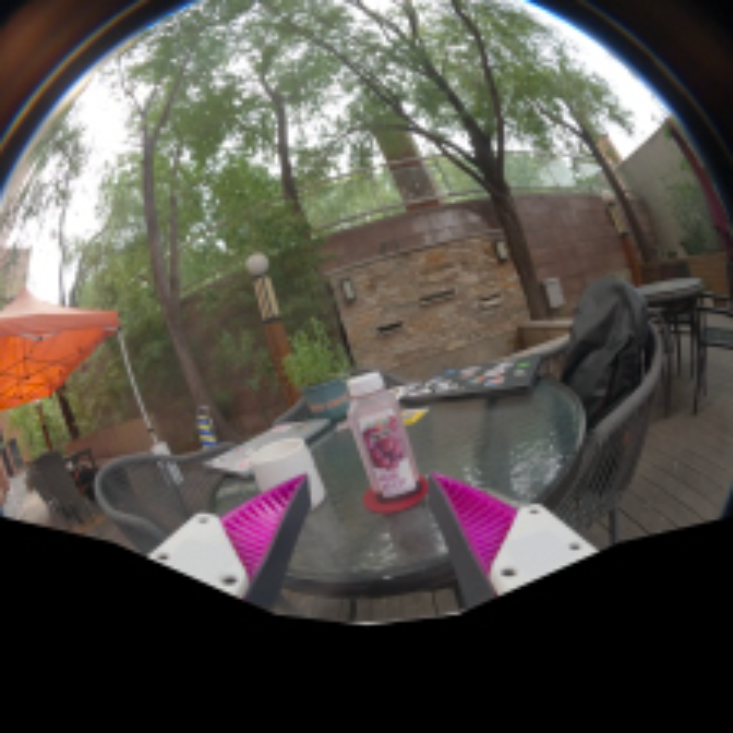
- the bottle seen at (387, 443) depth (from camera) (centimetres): 32.5
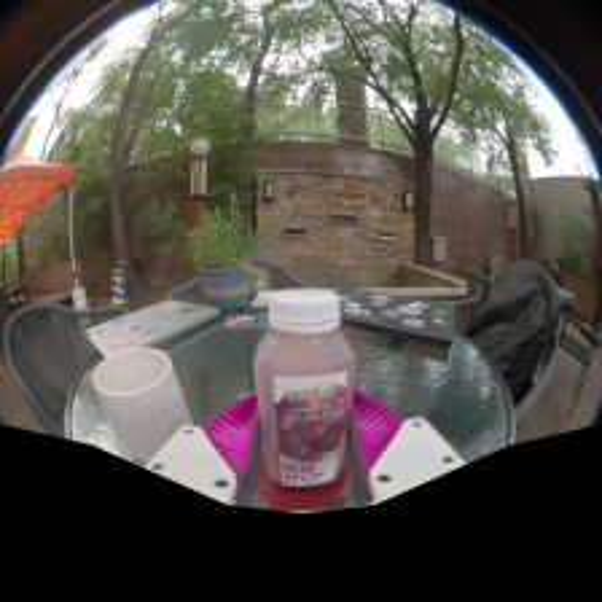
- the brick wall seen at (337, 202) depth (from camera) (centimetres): 309.9
